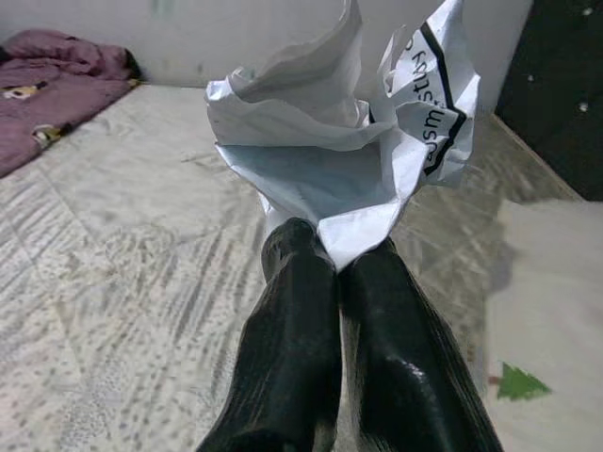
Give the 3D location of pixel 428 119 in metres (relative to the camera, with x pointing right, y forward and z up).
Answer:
(0.035, 0.104, 0.029)

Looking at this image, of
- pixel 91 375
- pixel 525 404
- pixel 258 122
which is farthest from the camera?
pixel 91 375

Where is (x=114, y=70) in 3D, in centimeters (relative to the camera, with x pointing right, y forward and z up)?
(-59.4, 122.0, 49.3)

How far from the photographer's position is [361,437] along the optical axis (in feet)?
0.223

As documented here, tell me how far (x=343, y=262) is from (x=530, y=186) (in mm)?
978

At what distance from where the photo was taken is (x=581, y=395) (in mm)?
340

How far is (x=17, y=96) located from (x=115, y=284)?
858 millimetres

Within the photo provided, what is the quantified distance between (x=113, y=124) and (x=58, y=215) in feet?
1.377

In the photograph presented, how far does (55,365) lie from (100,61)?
3.513ft

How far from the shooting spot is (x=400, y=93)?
0.103 metres

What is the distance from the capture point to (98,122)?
3.444ft

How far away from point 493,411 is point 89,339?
1.591 feet

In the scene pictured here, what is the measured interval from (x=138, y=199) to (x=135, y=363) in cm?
38.7

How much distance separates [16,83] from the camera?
3.808 feet

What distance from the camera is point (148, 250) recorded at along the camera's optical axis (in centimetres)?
65.0

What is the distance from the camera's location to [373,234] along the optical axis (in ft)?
0.266

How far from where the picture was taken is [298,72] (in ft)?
0.310

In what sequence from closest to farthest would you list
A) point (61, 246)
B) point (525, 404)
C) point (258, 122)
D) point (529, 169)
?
point (258, 122), point (525, 404), point (61, 246), point (529, 169)

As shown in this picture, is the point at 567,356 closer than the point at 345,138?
No

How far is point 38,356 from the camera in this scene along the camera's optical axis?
0.487m

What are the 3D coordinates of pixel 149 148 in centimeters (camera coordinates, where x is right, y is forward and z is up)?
(-37.4, 94.7, 18.8)

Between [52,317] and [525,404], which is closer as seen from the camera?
[525,404]

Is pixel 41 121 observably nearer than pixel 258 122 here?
No
